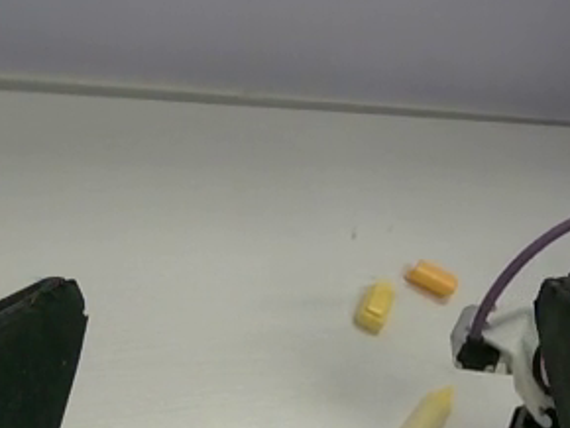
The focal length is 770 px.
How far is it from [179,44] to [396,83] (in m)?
0.27

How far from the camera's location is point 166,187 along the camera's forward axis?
677 mm

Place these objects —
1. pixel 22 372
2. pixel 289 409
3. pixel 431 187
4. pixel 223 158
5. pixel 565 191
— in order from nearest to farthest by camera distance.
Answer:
pixel 22 372, pixel 289 409, pixel 223 158, pixel 431 187, pixel 565 191

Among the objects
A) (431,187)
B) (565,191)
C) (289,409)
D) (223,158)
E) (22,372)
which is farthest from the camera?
(565,191)

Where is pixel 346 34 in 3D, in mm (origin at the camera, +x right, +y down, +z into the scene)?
(70, -200, 851)

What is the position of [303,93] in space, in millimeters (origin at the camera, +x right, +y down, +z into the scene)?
(23, -140, 892)

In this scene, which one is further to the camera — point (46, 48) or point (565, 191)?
point (565, 191)

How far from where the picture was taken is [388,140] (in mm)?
850

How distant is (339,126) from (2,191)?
367 mm

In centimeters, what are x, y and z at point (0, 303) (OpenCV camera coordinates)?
(-4.6, 1.5, 12.9)

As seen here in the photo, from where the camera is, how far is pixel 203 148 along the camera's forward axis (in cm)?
73.5

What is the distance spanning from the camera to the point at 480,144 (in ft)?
2.98

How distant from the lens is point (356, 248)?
69.9cm

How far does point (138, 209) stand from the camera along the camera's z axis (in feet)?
2.12

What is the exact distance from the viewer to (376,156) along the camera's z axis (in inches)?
32.25

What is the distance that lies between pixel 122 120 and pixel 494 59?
48.0 centimetres

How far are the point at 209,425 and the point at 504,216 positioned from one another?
1.412 ft

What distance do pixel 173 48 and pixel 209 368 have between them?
0.38m

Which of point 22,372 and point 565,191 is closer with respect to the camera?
point 22,372

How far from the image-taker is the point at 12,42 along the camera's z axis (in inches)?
29.25

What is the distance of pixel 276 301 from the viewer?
61.9cm

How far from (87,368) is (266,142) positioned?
32.7 cm

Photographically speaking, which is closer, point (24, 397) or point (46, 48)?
point (24, 397)
